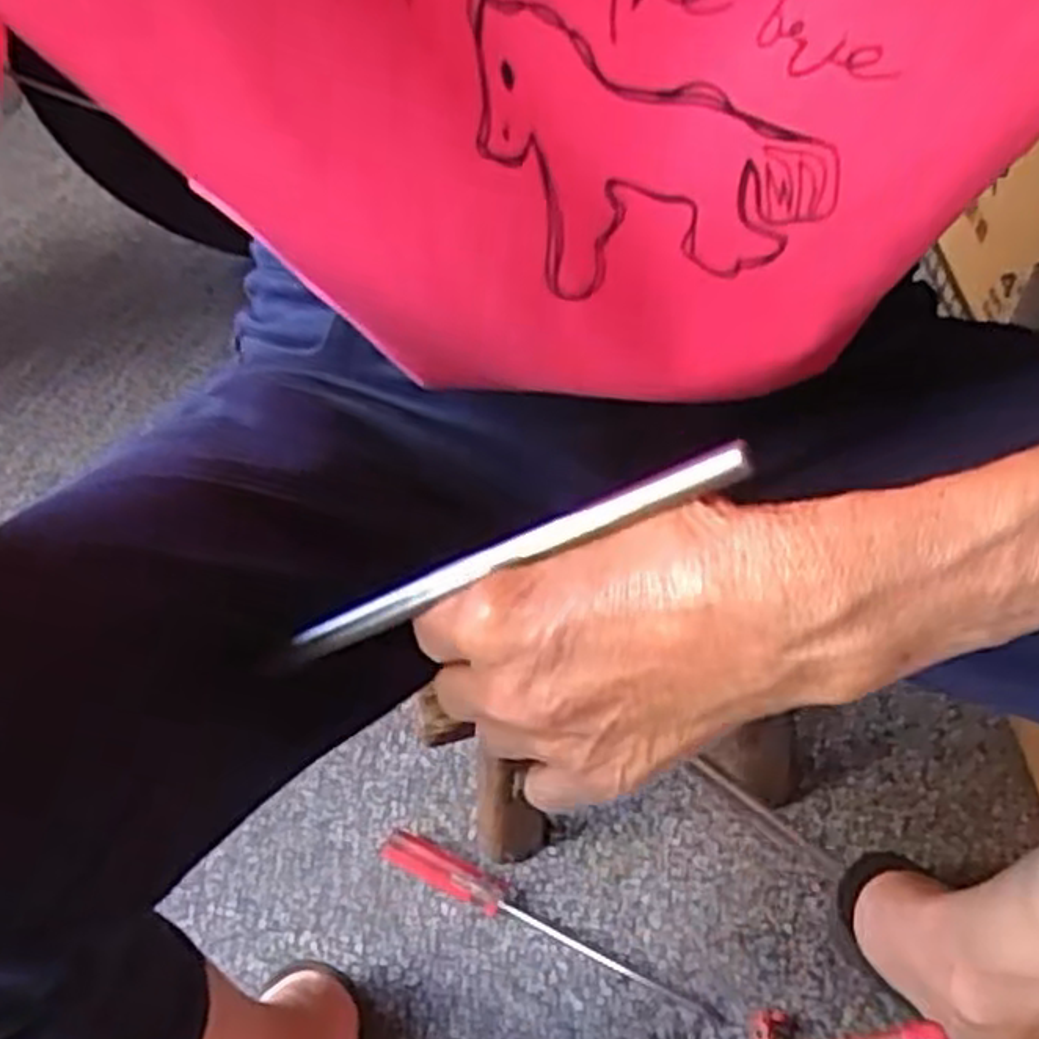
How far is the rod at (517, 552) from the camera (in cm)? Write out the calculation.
Endpoints: (284, 656), (751, 457)
Actual size ≈ 14.8 cm
Apparent size = √((751 − 284)² + (656 − 457)²) = 508 px
Focal length ≈ 1050 px
Distance = focal length × actual size / apparent size = 1050 × 14.8 / 508 = 30.6 cm
